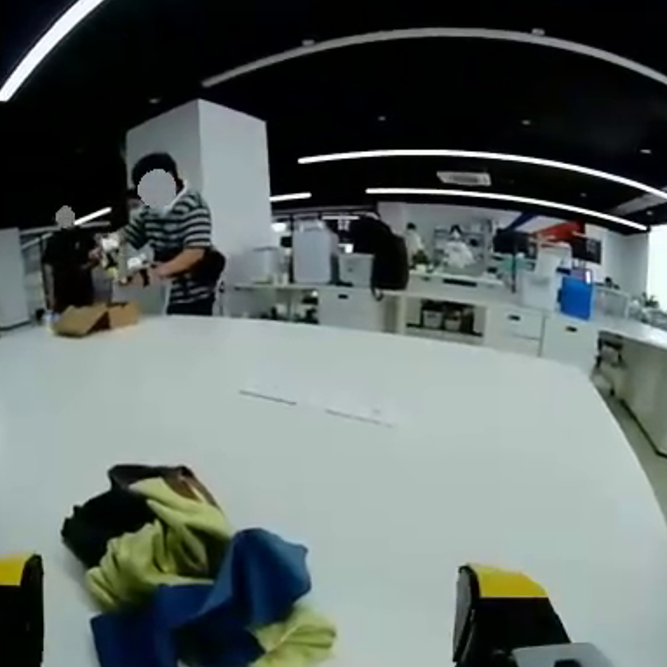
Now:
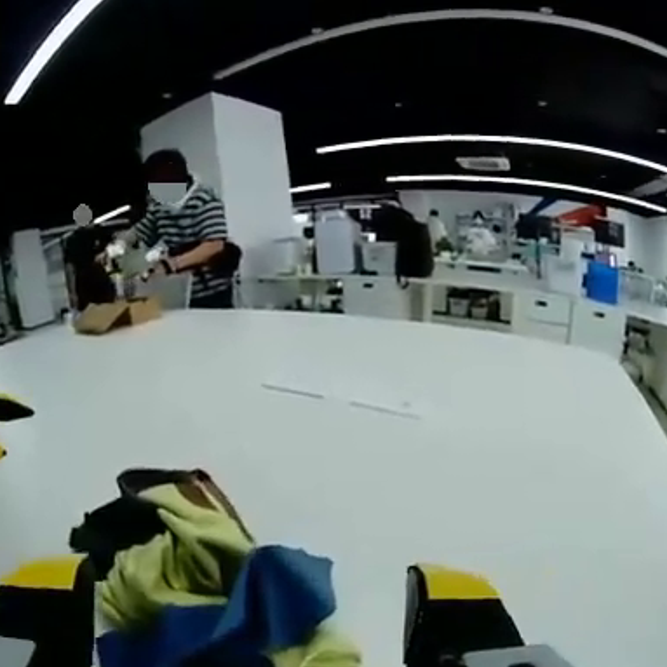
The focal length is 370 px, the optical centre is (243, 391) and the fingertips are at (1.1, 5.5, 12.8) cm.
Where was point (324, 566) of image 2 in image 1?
[300, 552]
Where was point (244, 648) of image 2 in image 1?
[230, 624]
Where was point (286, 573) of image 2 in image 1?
[268, 555]
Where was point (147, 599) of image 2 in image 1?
[139, 581]
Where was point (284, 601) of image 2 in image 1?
[266, 582]
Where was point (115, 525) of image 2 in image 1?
[106, 515]
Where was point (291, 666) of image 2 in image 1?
[273, 639]
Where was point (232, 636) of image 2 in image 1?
[220, 610]
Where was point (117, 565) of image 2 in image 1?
[110, 551]
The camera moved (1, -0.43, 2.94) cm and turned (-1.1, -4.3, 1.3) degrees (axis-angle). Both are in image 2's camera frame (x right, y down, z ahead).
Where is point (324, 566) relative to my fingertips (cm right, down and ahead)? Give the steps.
Same point in image 1: (300, 552)
Lens distortion: too large to triangulate
Depth ≈ 23.2 cm
Right of the camera ≈ 5.6 cm
Down from the camera ≈ 12.2 cm
From the fingertips = (right, down, depth) − fingertips = (5.6, 12.2, 23.2) − (1.1, 5.5, 12.8) = (4.5, 6.7, 10.4) cm
Between the fingers? no
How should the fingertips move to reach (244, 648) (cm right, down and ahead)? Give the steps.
Same point in image 1: (230, 624)
Lens distortion: too large to triangulate
Depth ≈ 17.8 cm
Right of the camera ≈ 0.1 cm
Down from the camera ≈ 15.0 cm
From the fingertips = (right, down, depth) − fingertips = (0.1, 15.0, 17.8) − (1.1, 5.5, 12.8) = (-1.0, 9.5, 5.0) cm
Between the fingers? no
